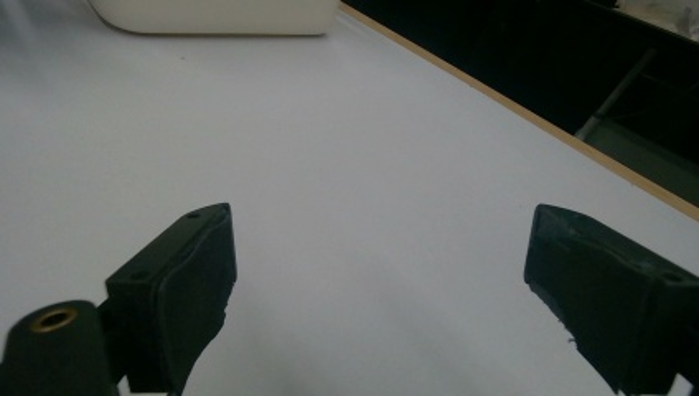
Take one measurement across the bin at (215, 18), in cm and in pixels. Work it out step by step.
Physical size ≈ 22.4 cm
Edges: (101, 18), (333, 18)
Size in pixels = 333 − 101 = 232 px
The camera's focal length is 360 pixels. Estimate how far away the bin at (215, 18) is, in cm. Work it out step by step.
Depth = focal length × physical size / size in pixels = 360 × 22.4 / 232 = 34.8 cm
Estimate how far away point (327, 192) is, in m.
0.222
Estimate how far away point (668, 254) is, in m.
0.276
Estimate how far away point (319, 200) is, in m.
0.215
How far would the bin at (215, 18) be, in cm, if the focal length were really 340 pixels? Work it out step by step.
Depth = focal length × physical size / size in pixels = 340 × 22.4 / 232 = 32.8 cm
